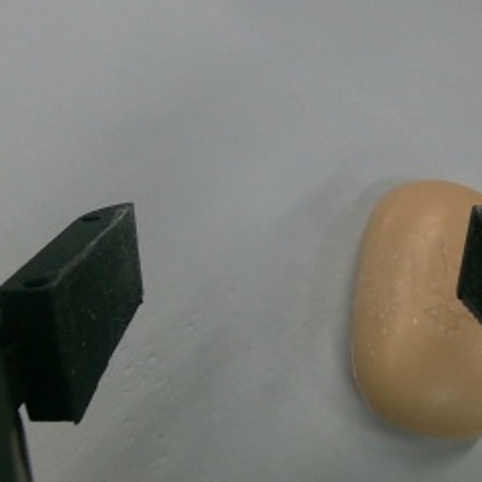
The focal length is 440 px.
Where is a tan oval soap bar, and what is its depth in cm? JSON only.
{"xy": [436, 376], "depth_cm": 13.7}
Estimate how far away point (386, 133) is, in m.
0.20
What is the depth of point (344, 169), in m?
0.19
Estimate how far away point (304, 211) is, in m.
0.18
